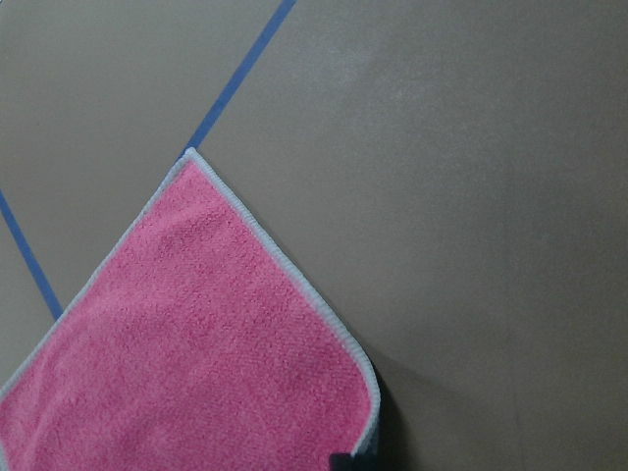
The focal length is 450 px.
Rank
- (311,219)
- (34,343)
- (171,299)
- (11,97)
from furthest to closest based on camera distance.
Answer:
(11,97) → (34,343) → (171,299) → (311,219)

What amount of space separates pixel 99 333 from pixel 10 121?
0.887 feet

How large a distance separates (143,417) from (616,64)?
27.8 centimetres

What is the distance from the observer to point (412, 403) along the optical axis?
0.603 ft

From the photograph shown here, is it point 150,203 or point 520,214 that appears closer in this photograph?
point 520,214

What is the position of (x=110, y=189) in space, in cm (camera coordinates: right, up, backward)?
(-14.5, 3.1, -32.2)

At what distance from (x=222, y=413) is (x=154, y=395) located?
0.049 metres

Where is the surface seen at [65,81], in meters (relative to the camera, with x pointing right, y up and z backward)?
(-0.215, 0.131, -0.390)

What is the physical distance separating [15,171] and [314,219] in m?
0.320

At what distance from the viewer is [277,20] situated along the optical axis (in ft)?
0.901

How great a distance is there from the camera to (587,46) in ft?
0.594

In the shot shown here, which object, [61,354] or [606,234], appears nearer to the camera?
[606,234]

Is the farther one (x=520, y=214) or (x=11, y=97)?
(x=11, y=97)

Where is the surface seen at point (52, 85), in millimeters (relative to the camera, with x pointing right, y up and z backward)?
(-233, 132, -401)

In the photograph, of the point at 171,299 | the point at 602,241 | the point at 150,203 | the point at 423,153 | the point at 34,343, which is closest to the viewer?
the point at 602,241

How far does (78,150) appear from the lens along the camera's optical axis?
35.6 centimetres

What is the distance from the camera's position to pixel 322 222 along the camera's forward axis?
0.738ft

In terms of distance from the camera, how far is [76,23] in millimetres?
405

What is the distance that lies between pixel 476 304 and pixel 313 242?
0.082 meters

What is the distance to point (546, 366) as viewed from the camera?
163mm

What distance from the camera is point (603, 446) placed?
15.0 cm

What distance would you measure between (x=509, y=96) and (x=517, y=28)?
0.032 meters

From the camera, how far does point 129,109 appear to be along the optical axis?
0.332 meters
